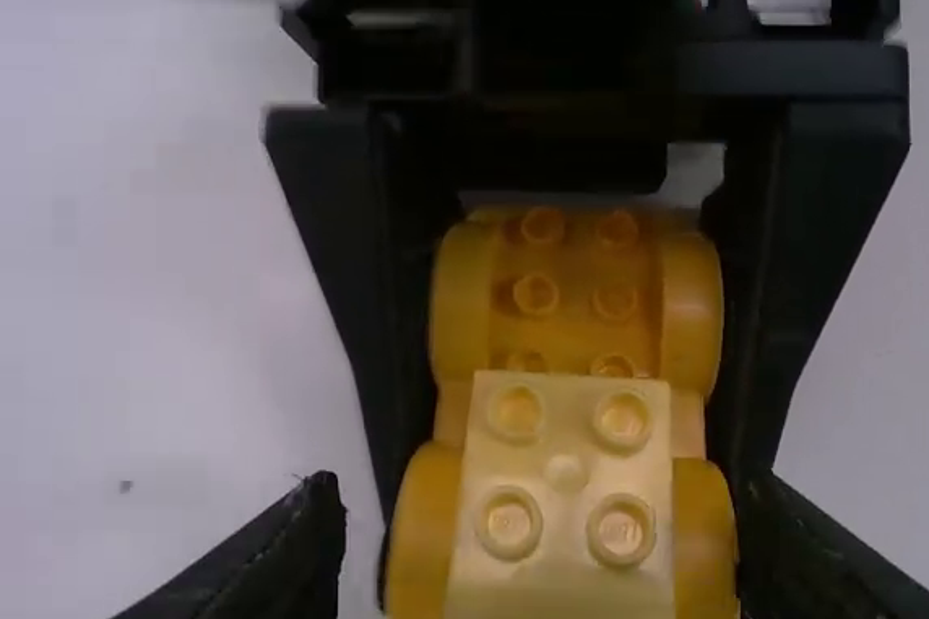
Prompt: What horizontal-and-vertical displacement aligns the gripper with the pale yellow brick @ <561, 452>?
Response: 0.4 centimeters to the right and 0.8 centimeters up in the end effector's frame.

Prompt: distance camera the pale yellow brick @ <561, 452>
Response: The depth is 9.5 centimeters.

